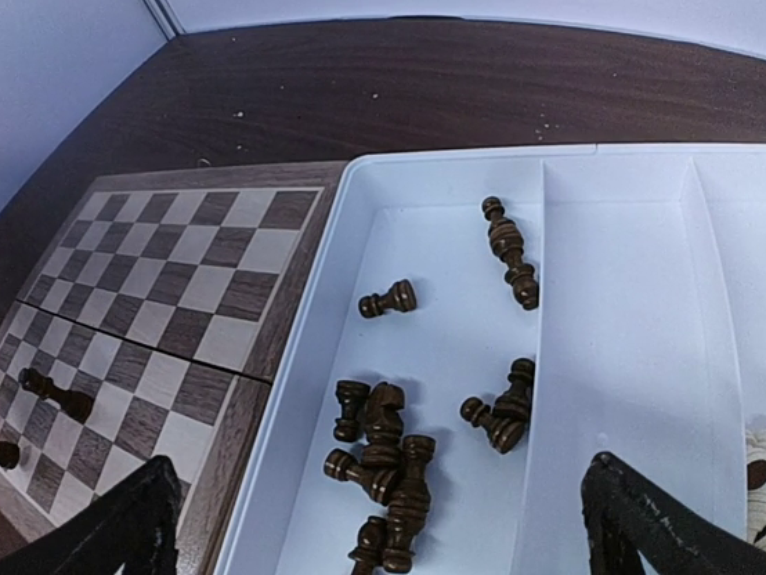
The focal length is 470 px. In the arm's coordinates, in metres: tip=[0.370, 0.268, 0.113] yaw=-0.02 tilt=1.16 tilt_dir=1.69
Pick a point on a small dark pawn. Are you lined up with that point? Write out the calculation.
Small dark pawn: pixel (351, 394)
Going straight down, the gripper lands at: (458, 530)
Error right in the picture ≈ -0.040 m
Error up in the picture ≈ 0.061 m
Picture right, in the arm's axes = (cos(yaw), sin(yaw)) = (cos(-0.02), sin(-0.02)) = (1.000, -0.020)
Picture up, in the arm's axes = (-sin(yaw), cos(yaw)) = (0.020, 1.000)
Move = error right × picture right + error up × picture up = -0.040 × (1.000, -0.020) + 0.061 × (0.020, 1.000) = (-0.039, 0.062) m
New position = tip + move = (0.370, 0.268) + (-0.039, 0.062) = (0.331, 0.330) m
Length of the move = √((-0.039)² + 0.062²) = 0.073 m
Lined up (within 0.02 m)? 0.073 ≥ 0.02, so no
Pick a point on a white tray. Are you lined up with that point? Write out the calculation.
White tray: pixel (668, 333)
Going straight down, the gripper lands at: (458, 530)
Error right in the picture ≈ 0.105 m
Error up in the picture ≈ 0.066 m
Picture right, in the arm's axes = (cos(yaw), sin(yaw)) = (cos(-0.02), sin(-0.02)) = (1.000, -0.020)
Picture up, in the arm's axes = (-sin(yaw), cos(yaw)) = (0.020, 1.000)
Move = error right × picture right + error up × picture up = 0.105 × (1.000, -0.020) + 0.066 × (0.020, 1.000) = (0.106, 0.064) m
New position = tip + move = (0.370, 0.268) + (0.106, 0.064) = (0.476, 0.332) m
Length of the move = √(0.106² + 0.064²) = 0.124 m
Lined up (within 0.02 m)? 0.124 ≥ 0.02, so no
